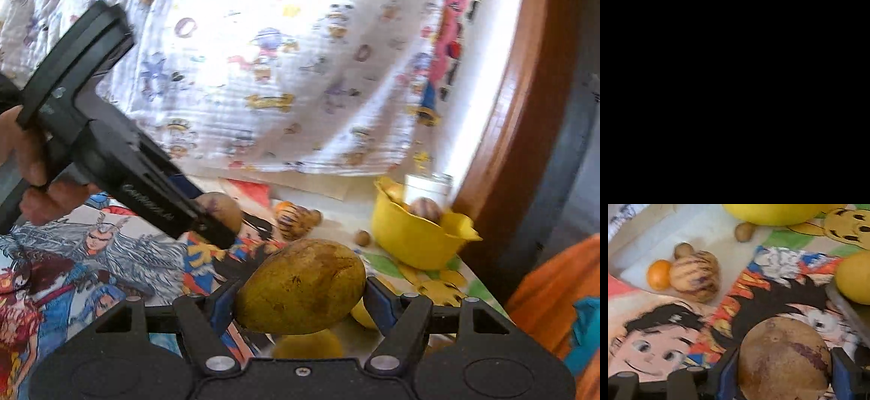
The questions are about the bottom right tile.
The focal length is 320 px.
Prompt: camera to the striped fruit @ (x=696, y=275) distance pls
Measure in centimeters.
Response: 29.4 centimeters.

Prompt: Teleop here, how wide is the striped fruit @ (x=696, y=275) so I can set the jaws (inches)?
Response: 2.0 inches.

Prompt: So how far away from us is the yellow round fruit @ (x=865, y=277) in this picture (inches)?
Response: 11.8 inches.

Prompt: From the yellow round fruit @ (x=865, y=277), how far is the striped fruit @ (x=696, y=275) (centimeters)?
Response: 16.3 centimeters.

